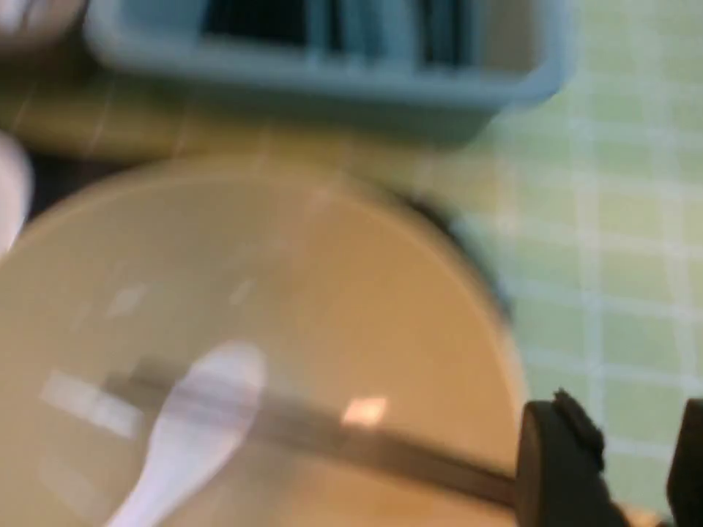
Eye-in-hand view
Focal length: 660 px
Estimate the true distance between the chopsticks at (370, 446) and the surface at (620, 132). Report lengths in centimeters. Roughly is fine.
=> 25 cm
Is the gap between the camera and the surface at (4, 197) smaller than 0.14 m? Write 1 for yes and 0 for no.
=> 0
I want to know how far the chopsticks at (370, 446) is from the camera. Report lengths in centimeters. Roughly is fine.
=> 29 cm
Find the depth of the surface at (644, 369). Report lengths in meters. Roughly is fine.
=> 0.34 m
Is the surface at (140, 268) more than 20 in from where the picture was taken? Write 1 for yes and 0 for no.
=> 0
